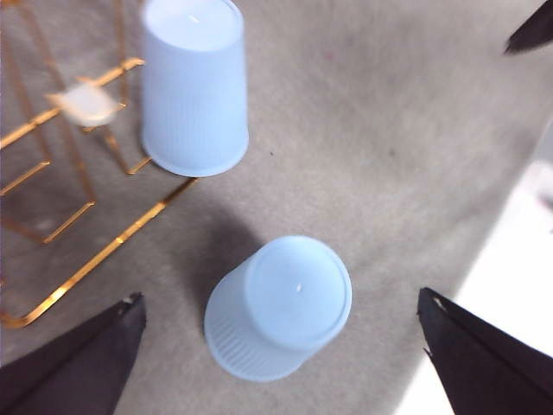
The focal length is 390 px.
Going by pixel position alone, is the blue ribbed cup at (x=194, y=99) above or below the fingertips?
Above
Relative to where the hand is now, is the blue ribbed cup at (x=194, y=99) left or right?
Left
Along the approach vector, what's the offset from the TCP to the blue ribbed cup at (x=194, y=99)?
About 14.5 centimetres
